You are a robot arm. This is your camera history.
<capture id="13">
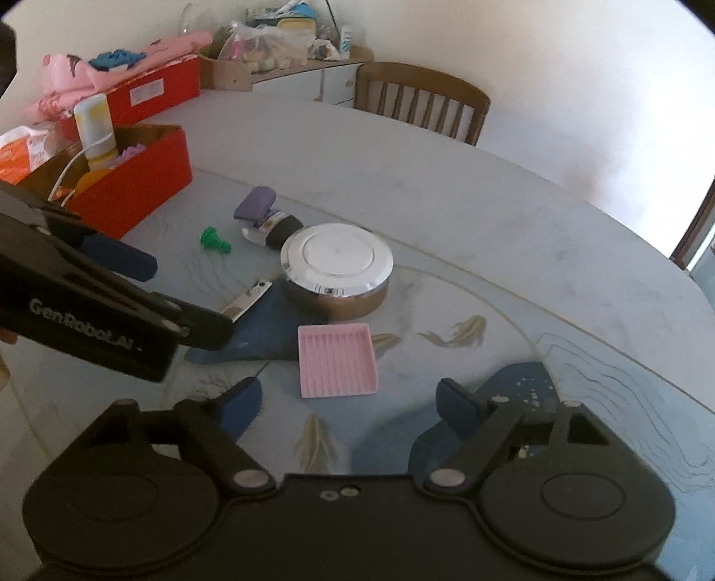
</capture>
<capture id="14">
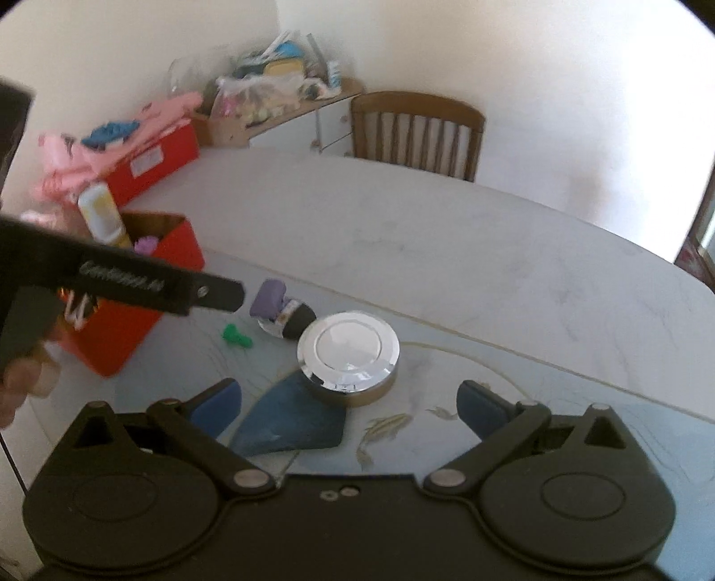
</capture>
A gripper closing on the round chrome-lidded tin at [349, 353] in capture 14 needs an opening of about 0.076 meters.
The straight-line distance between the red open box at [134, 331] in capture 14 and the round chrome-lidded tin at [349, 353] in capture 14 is 0.211 meters.
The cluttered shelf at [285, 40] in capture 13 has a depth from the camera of 0.628 meters.
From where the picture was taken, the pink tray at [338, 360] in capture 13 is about 0.186 meters away.
